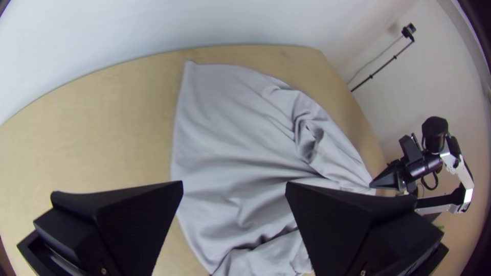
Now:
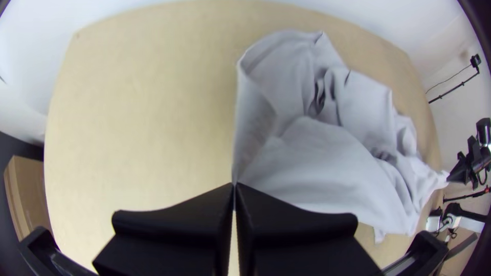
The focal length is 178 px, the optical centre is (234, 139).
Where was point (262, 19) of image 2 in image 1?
[115, 91]
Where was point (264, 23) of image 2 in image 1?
[117, 96]
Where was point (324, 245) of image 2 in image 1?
on the gripper
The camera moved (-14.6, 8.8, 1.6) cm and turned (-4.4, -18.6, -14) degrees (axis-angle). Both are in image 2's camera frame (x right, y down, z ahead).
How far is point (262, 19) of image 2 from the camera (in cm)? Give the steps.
In image 1: (115, 91)
Lens distortion: too large to triangulate
Depth ~ 28.1 cm
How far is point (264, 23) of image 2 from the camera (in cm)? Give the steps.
In image 1: (117, 96)
Lens distortion: too large to triangulate
Depth ~ 27.9 cm
